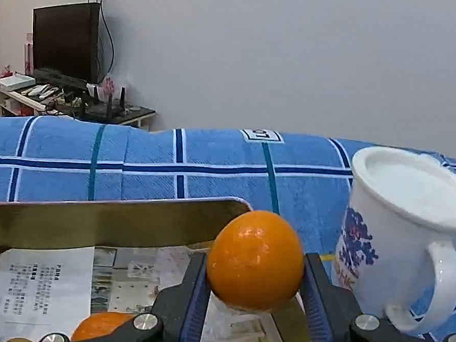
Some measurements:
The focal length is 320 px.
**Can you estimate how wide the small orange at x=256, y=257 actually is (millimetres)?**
34 millimetres

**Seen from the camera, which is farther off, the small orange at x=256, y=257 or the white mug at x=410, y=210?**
the white mug

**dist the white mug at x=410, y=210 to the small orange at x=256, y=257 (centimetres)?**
9.7 centimetres

